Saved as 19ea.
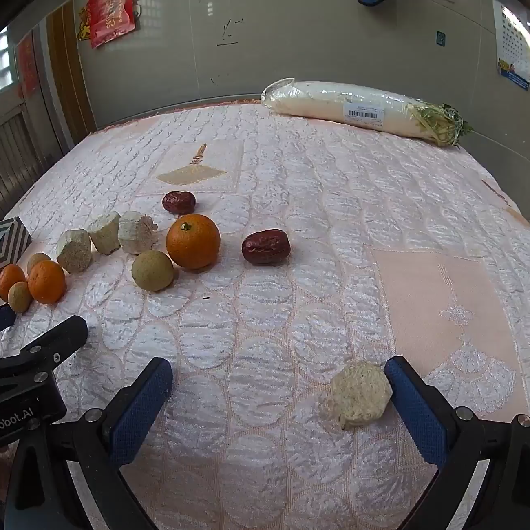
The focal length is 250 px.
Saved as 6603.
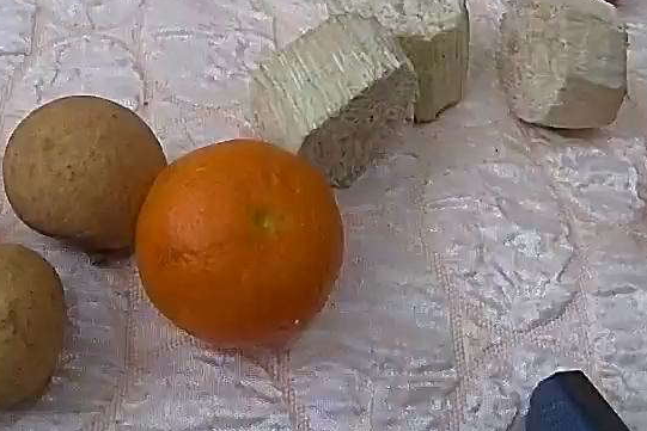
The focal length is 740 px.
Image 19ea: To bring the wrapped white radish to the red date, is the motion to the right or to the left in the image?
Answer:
left
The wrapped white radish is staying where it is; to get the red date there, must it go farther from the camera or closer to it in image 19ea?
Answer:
farther
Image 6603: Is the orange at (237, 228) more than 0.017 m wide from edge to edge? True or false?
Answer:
true
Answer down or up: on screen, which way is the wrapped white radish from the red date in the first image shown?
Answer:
up
